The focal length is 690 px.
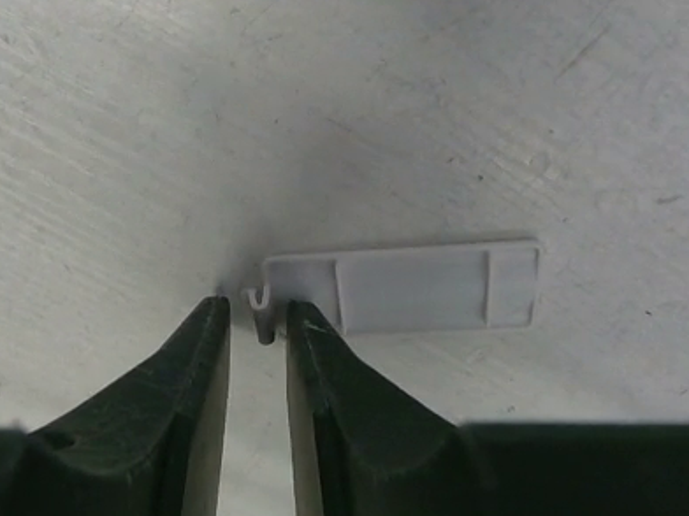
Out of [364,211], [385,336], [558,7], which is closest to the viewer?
[558,7]

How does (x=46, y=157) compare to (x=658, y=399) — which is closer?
(x=46, y=157)

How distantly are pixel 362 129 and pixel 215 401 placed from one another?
0.176ft

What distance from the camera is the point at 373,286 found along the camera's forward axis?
5.81 inches

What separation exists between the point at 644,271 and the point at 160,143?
9.9 cm

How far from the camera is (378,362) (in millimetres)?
163

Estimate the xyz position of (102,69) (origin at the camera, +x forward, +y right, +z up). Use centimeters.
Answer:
(11.5, -4.2, 3.3)

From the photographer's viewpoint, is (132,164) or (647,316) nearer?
(132,164)

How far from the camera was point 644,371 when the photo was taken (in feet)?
0.54

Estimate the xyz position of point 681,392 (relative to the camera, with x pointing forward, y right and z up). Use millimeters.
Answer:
(169, 77, -31)

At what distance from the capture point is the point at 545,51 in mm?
115

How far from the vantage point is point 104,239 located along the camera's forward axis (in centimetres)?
13.9

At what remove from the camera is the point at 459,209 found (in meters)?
0.14

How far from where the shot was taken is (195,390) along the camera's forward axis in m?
0.09

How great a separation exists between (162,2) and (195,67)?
0.01 m

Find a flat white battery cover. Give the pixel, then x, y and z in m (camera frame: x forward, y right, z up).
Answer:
(413, 286), at (0.148, 0.014, -0.006)

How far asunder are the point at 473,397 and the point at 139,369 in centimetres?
9.5

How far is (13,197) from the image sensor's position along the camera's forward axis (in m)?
0.13
